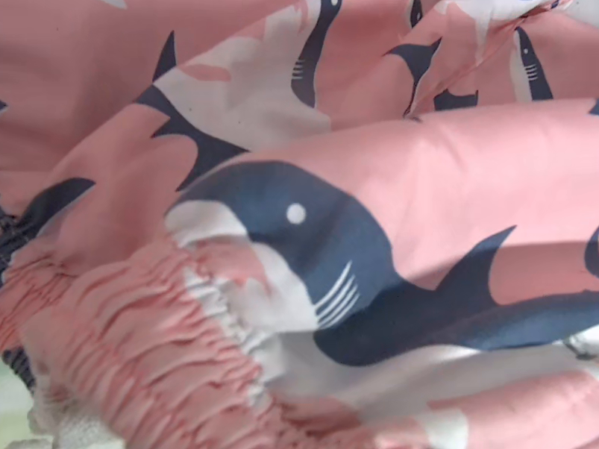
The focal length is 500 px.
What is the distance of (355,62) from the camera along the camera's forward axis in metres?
0.243

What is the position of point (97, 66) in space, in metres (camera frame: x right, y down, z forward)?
(-0.074, -0.055, 0.199)

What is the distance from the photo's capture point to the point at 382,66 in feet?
0.791

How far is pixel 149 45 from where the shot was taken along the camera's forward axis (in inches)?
8.30

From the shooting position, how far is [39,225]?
0.489ft

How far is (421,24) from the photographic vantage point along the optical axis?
0.263 m

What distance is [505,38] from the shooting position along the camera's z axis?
0.302 m

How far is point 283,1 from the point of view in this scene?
0.242 m

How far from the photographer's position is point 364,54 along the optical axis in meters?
0.247

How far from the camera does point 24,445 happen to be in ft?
0.539
